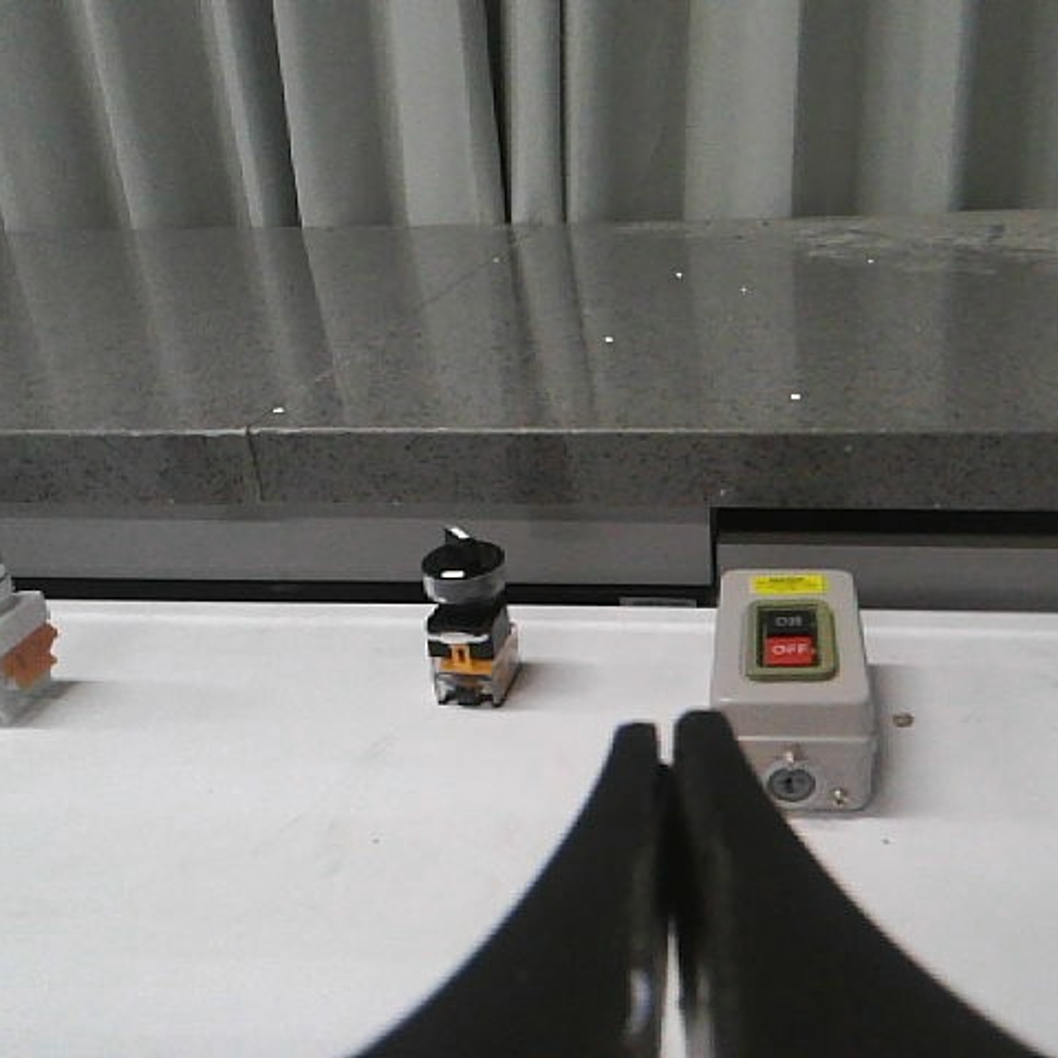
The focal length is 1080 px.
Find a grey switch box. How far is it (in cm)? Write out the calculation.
Position in the image: (792, 695)
Endpoints: (710, 689), (869, 689)
Apparent span = 869 − 710 = 159 px
Real span ≈ 5.6 cm
Distance from the camera = focal length × real span / apparent span = 1080 × 5.6 / 159 = 38.0 cm
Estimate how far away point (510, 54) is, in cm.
100.9
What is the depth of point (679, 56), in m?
1.04
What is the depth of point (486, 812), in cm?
40.6
